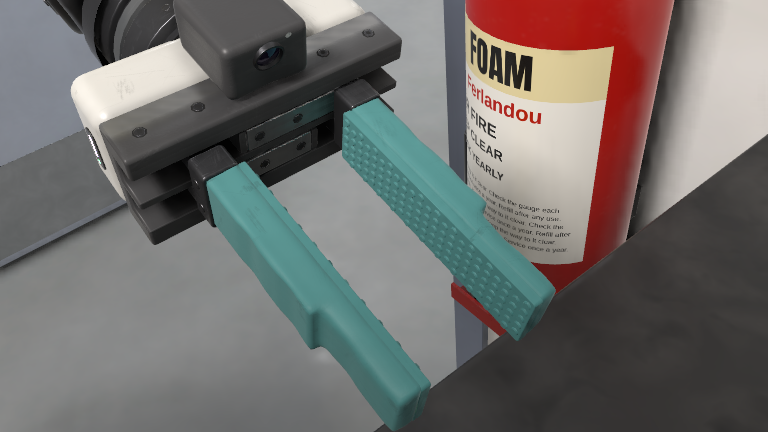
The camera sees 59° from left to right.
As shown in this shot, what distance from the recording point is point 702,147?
1.885ft

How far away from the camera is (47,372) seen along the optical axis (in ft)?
4.452

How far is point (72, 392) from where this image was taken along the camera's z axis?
1314 millimetres

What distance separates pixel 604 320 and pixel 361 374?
196 mm

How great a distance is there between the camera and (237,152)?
24.2 cm

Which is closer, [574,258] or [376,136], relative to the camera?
[376,136]

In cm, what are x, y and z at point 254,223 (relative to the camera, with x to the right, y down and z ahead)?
(-4.1, 0.2, 21.1)

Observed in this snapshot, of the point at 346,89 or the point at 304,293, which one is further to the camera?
the point at 346,89

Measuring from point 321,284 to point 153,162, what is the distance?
6.8cm

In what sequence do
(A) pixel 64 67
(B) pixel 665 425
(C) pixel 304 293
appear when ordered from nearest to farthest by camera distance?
(C) pixel 304 293, (B) pixel 665 425, (A) pixel 64 67

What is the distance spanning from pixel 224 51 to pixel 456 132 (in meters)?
0.647

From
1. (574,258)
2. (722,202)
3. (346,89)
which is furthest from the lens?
(574,258)

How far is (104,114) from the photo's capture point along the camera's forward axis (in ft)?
0.719

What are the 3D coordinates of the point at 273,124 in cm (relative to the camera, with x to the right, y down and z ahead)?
(-3.9, -3.3, 23.9)

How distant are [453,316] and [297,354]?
1.056ft

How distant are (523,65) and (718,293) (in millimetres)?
195

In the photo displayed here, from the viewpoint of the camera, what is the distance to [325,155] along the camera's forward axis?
0.273 metres

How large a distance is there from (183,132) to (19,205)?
153.8 centimetres

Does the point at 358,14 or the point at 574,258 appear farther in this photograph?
the point at 574,258

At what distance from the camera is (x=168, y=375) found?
132.3cm

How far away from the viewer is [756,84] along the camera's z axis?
1.671 feet

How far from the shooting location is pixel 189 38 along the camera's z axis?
227mm

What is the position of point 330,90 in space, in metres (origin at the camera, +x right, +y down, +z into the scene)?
(-0.020, -0.046, 0.248)
